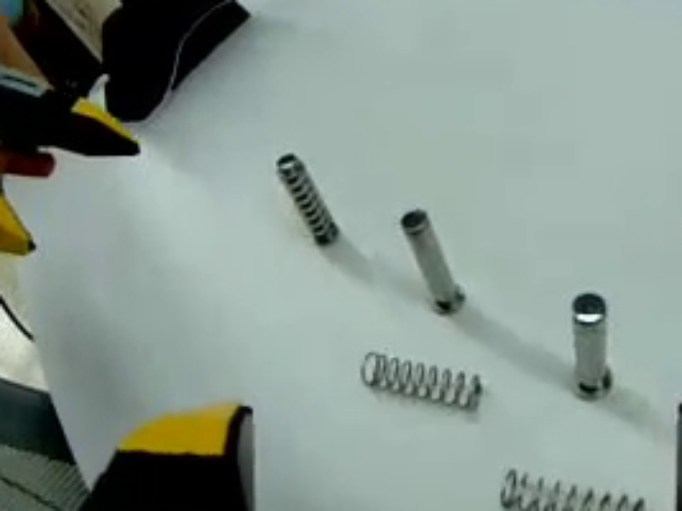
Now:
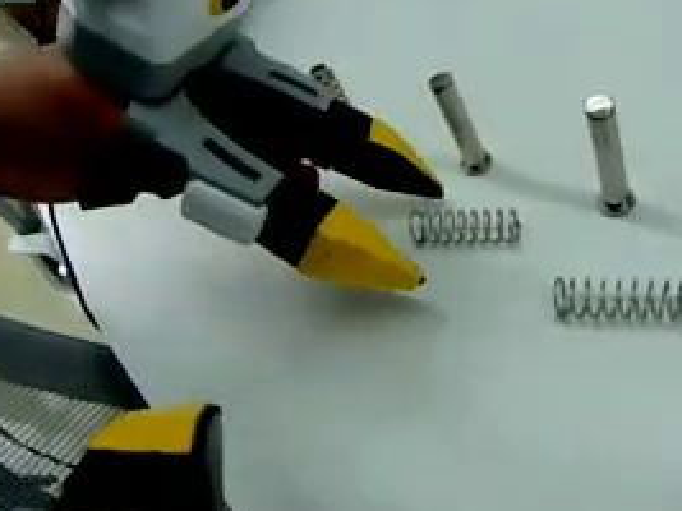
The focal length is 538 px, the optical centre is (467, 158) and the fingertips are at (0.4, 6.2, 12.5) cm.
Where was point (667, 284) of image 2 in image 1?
[625, 499]
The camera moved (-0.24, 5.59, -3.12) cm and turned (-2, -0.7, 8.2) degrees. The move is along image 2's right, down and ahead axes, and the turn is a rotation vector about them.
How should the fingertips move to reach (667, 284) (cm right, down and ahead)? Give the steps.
Same point in image 1: (625, 499)
Lens distortion: too large to triangulate
Depth by eye ~ 18.8 cm
Right of the camera ~ 7.5 cm
Down from the camera ~ 4.7 cm
From the fingertips = (right, down, depth) - fingertips = (7.5, 4.7, 18.8) - (0.4, 6.2, 12.5) = (7.1, -1.5, 6.3) cm
Would closing now pinch that exact spot? no
